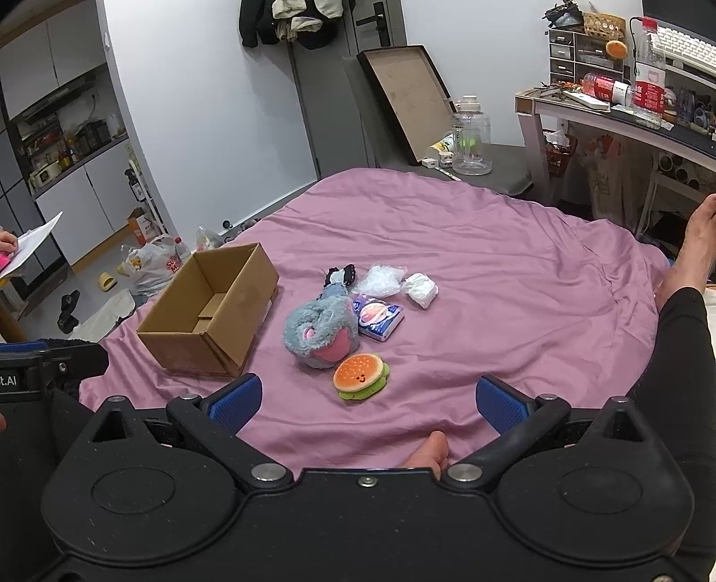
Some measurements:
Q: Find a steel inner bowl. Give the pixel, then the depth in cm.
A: I can't answer that: there isn't a steel inner bowl in the photo.
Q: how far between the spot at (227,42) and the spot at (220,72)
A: Somewhere around 17.0 cm.
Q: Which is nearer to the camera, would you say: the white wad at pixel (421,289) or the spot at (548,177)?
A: Pretty sure it's the white wad at pixel (421,289).
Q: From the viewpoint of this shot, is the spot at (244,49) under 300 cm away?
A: yep
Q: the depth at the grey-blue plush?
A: Roughly 37.7 cm.
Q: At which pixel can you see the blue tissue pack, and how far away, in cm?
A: (381,318), 43.5 cm
